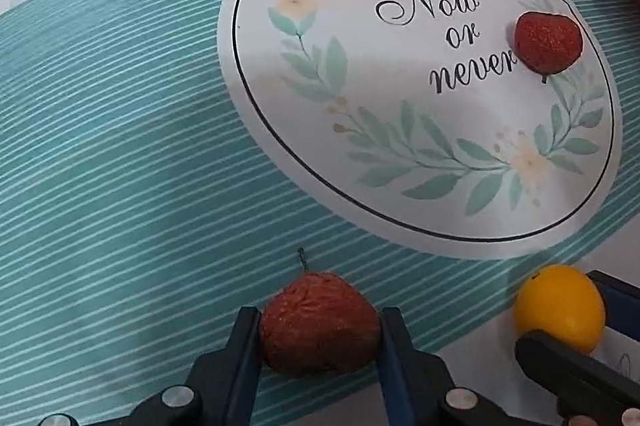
> From the camera's view, which way should the red fruit located at (548, 41) be slid if it is meant to get closer to the rough dark-red fruit located at (320, 326) sideways: right or left?
Left
> If the red fruit located at (548, 41) were pushed a little toward the left edge of the frame, would it get farther from the centre?
No
> If a torch held at the camera lights two identical objects, which ends up lit more weakly, the round printed circle or the rough dark-red fruit located at (320, 326)?
The round printed circle
> When painting this scene from back to front, would the rough dark-red fruit located at (320, 326) be painted after the round printed circle?
Yes
> A tally swapped the sizes of the two items. Which item, the rough dark-red fruit located at (320, 326) or the round printed circle, did it record as the small one?
The round printed circle
> The left gripper takes the round printed circle and the right gripper takes the red fruit located at (548, 41), both held across their width. Which gripper is opened further, left arm or right arm?
Left arm
